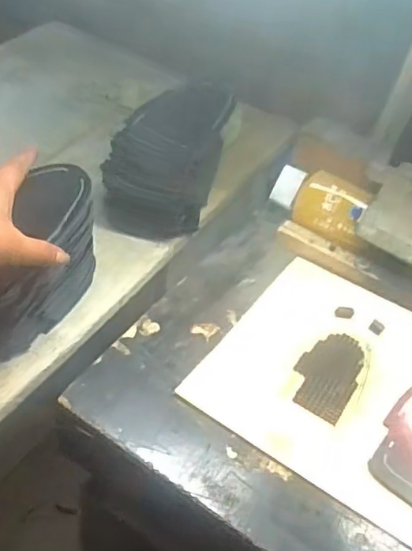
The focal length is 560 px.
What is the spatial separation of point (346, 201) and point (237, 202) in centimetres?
19.9

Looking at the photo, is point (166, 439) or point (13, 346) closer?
point (166, 439)

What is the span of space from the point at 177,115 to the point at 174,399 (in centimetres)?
37.2

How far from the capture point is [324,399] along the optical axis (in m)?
0.535

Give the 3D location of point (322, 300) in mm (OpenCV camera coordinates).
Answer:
(126, 29, 632)

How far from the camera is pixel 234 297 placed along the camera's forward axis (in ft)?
2.022

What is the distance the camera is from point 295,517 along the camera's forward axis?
44.7 cm

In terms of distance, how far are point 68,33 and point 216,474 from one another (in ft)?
2.493

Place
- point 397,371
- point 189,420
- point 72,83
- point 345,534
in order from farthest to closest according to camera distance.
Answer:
point 72,83
point 397,371
point 189,420
point 345,534

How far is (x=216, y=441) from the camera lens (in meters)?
0.483

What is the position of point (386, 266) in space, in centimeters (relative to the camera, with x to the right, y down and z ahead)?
(19.8, -0.7, 65.3)

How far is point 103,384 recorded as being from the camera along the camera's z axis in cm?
50.8

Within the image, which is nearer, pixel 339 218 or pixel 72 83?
pixel 339 218

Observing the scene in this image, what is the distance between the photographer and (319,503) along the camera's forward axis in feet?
1.501

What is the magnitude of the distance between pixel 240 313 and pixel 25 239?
0.781 ft

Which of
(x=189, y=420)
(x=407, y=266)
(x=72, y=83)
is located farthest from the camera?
(x=72, y=83)

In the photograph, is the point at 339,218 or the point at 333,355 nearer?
the point at 333,355

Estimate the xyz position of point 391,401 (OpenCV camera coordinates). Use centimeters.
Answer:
(17.7, 12.2, 54.7)

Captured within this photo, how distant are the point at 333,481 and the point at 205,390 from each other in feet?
0.446

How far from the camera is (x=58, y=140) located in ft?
2.786

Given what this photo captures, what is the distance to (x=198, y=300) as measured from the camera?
1.981ft

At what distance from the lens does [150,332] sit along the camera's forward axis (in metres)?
0.562

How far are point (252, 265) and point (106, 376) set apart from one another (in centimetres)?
23.9
